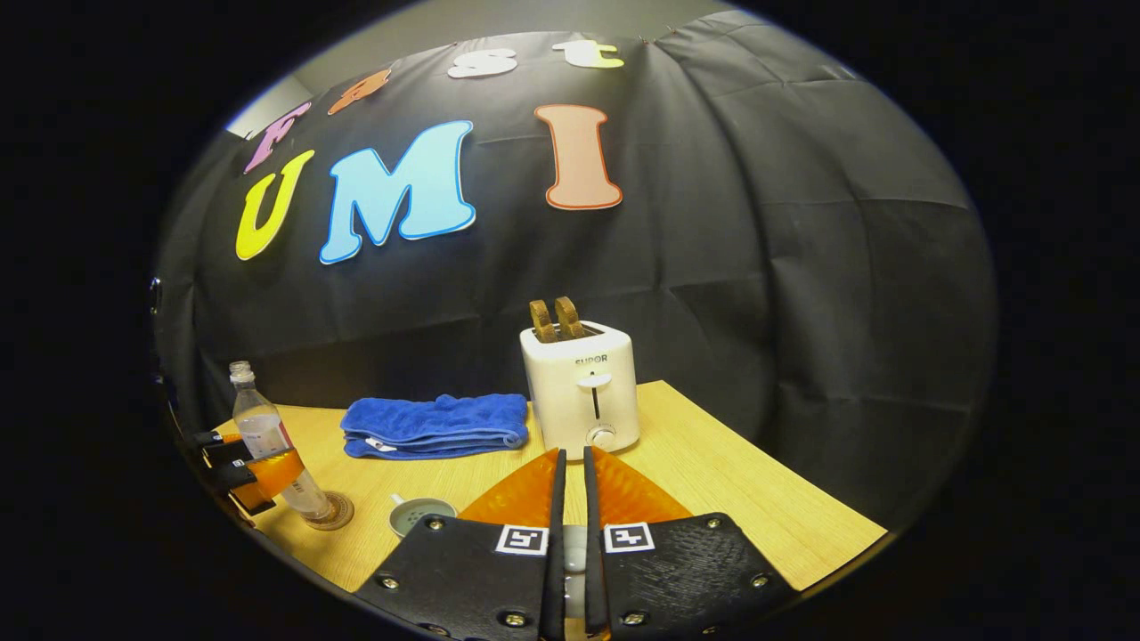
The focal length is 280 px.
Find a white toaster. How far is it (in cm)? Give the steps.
Position in the image: (580, 370)
Endpoints: (531, 397), (635, 382)
Apparent size = sqrt((635 - 531)**2 + (397 - 382)**2) = 105 px
Physical size ~ 12.4 cm
Depth = focal length * physical size / apparent size = 280 * 12.4 / 105 = 33.1 cm
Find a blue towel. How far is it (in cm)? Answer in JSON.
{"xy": [405, 430], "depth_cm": 37.0}
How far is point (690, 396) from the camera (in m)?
0.565
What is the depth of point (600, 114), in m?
0.498
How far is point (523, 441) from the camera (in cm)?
37.2
